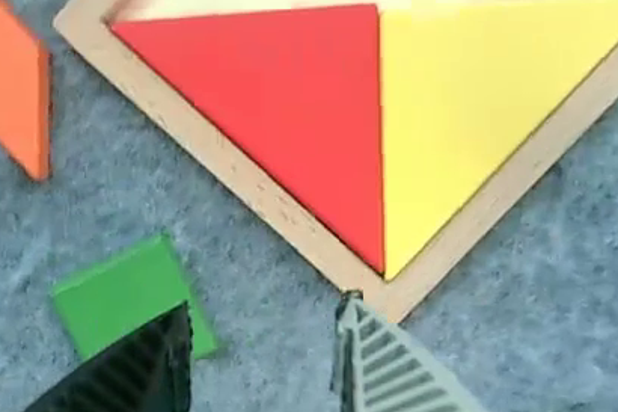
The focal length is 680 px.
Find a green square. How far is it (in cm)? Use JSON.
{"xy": [130, 299], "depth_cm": 18.6}
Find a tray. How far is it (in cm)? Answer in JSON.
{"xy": [219, 141], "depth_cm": 18.0}
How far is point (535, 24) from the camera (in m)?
0.17
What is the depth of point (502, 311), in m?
0.19
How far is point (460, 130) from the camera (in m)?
0.17
